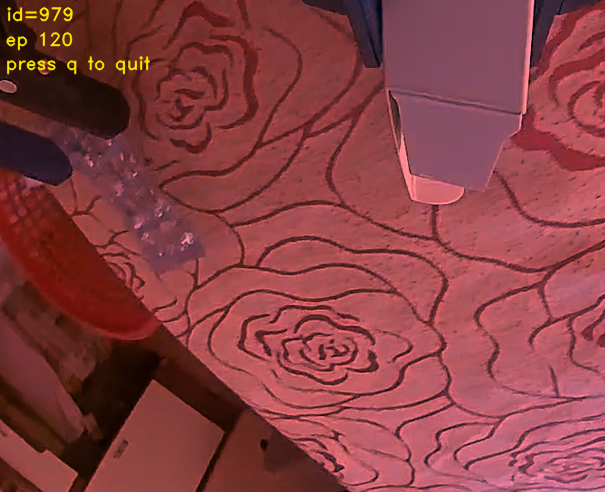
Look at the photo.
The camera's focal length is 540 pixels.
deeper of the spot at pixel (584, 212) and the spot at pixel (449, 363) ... The spot at pixel (449, 363).
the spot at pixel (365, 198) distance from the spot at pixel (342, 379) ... 11.8 centimeters.
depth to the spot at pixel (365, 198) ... 18.6 centimeters.
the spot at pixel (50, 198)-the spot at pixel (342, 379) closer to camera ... The spot at pixel (342, 379).
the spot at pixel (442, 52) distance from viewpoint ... 9.4 centimeters.
